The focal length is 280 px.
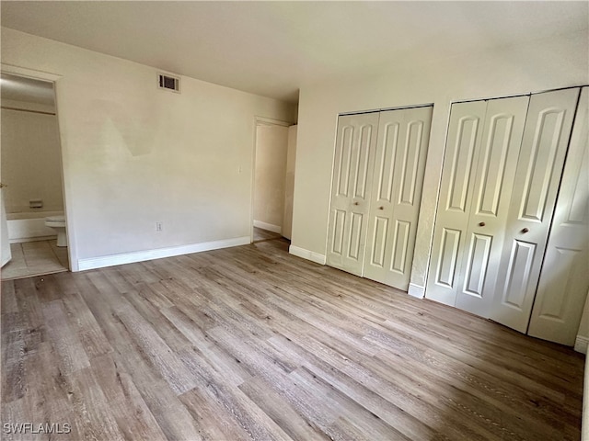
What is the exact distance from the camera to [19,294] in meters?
2.57

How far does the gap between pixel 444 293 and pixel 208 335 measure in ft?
7.60

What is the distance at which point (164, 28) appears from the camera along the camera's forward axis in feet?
7.78

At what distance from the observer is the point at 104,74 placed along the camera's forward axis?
3.09 m

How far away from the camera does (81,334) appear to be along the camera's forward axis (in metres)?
2.03

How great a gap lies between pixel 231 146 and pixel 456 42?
3.07m

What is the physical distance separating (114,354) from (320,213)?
2759 millimetres

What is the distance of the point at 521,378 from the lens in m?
1.82

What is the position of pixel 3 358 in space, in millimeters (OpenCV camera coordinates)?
(-1838, 874, 1739)

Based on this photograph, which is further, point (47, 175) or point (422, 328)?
point (47, 175)

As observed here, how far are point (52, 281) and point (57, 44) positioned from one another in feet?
8.00

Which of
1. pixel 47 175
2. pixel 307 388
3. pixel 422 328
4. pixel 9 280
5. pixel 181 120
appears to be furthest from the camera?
pixel 47 175

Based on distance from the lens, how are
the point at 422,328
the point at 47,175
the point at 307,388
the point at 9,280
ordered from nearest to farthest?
the point at 307,388
the point at 422,328
the point at 9,280
the point at 47,175

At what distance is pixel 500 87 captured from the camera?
237cm

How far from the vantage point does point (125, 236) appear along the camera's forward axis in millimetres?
3527

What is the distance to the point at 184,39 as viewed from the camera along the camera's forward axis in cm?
255

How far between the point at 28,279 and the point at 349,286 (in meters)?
3.46

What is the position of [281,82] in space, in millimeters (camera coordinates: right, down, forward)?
(-177, -1841, 3664)

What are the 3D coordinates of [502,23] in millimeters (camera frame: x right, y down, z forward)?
(1511, -1431, 1999)

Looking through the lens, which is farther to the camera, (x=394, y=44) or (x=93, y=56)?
(x=93, y=56)

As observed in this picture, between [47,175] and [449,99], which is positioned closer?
[449,99]

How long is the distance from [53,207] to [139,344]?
4.53m

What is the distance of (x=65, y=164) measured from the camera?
299cm
